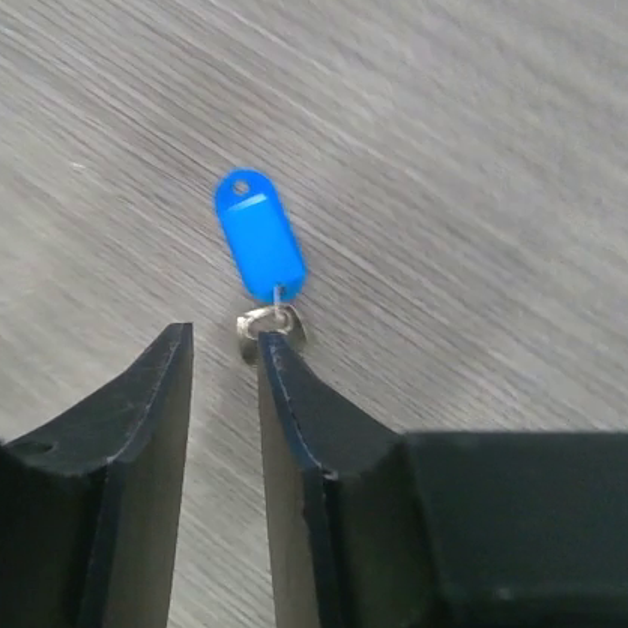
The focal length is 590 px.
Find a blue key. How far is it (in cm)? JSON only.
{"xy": [265, 248], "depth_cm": 20.3}
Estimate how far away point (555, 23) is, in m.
0.21
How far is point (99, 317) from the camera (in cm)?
20.9
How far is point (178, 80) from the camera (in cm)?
21.7
